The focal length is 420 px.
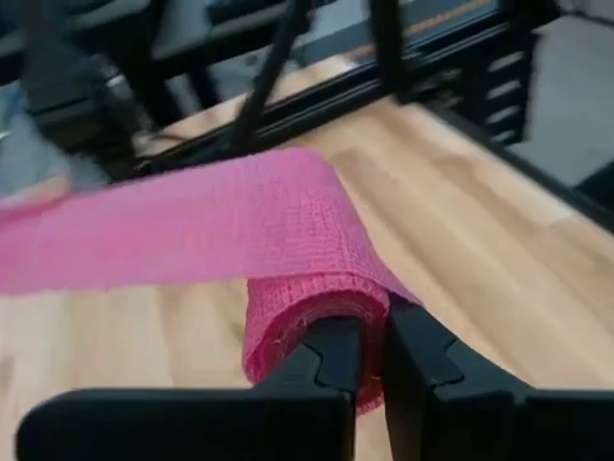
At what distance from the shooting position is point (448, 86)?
57.9 centimetres

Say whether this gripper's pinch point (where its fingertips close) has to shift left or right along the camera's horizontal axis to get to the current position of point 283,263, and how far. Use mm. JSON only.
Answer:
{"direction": "left", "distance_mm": 22}

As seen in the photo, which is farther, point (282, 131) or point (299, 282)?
point (282, 131)

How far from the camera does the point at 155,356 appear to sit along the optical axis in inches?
14.00

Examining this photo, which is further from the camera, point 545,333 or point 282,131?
point 282,131

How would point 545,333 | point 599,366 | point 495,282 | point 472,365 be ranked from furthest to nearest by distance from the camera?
point 495,282 → point 545,333 → point 599,366 → point 472,365

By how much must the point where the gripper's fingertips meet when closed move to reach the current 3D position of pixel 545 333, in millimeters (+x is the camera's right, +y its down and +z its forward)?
(151, 52, 171)

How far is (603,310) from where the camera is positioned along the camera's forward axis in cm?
27.9

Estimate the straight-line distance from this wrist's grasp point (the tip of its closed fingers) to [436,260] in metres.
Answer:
0.26

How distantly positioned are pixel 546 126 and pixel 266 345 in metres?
2.02

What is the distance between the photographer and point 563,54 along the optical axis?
2.11 meters

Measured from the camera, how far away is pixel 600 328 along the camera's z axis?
0.27m

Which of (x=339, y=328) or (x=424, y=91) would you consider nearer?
(x=339, y=328)

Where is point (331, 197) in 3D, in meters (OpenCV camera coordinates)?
(0.008, -0.010, 0.126)

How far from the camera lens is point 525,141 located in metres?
0.68

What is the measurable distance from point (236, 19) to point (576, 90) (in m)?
1.79

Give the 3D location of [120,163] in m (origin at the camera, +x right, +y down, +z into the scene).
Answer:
(-0.212, -0.077, 0.486)

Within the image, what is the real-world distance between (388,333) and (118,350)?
351 mm

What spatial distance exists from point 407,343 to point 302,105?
1.750 ft

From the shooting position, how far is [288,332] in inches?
3.47

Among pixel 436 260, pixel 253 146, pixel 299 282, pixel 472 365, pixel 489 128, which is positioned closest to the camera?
pixel 472 365

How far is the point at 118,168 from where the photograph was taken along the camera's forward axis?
19.24 inches

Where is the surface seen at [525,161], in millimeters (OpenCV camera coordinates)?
(218, -68, 401)

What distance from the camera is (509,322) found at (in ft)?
0.96

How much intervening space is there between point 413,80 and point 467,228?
27.1cm

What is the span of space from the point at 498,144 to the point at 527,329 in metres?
0.22

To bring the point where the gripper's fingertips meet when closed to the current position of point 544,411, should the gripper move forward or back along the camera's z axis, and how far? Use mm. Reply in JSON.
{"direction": "back", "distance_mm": 74}
